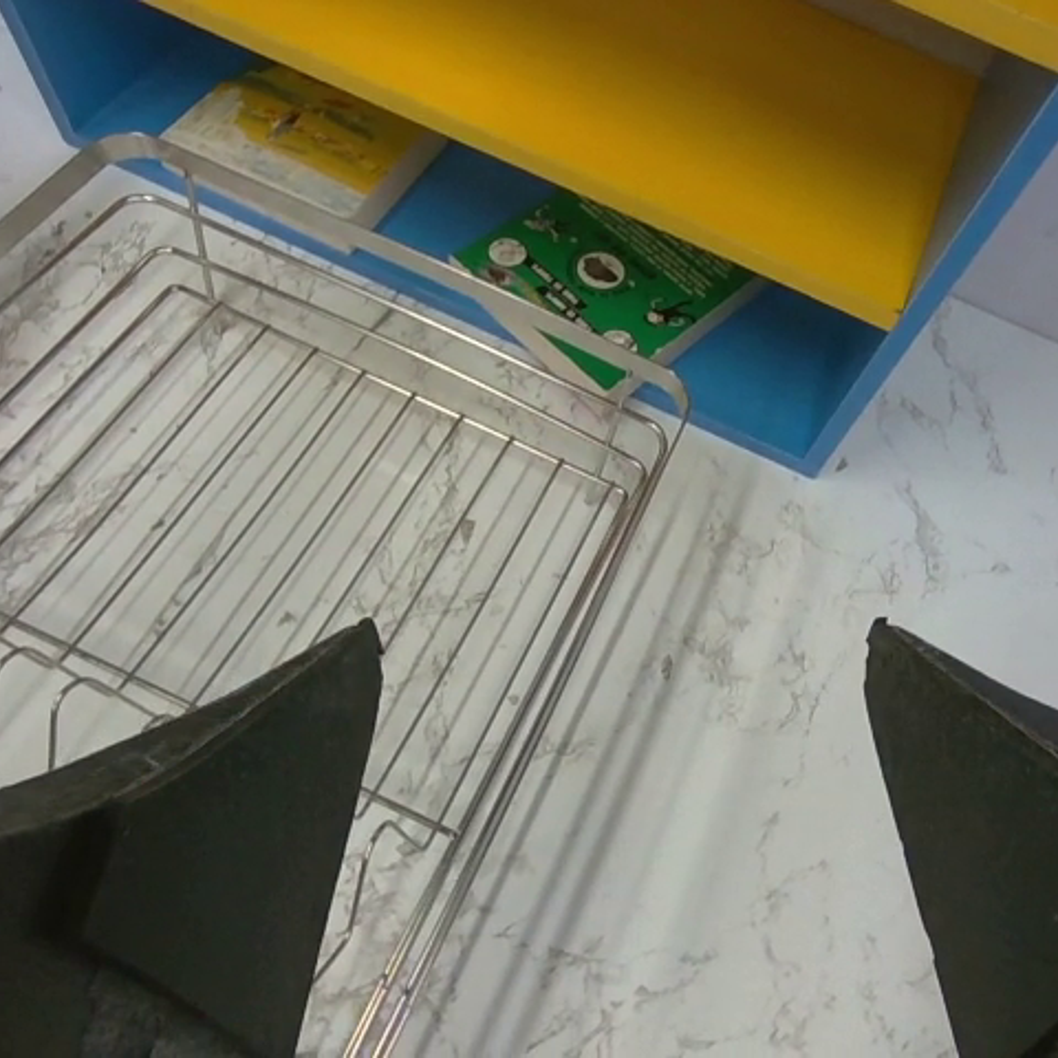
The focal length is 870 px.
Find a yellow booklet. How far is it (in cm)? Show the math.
Position in the image: (278, 126)
Opposite edges: (207, 94), (408, 184)
Size in the image = sqrt((408 - 207)^2 + (184 - 94)^2) = 220 px
True size ≈ 13.3 cm
Depth = focal length * true size / size in the image = 870 * 13.3 / 220 = 52.6 cm
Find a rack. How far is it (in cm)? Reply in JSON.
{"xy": [210, 452], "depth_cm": 45.7}
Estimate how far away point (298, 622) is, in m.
0.42
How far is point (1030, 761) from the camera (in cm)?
8.9
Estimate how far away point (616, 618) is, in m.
0.46
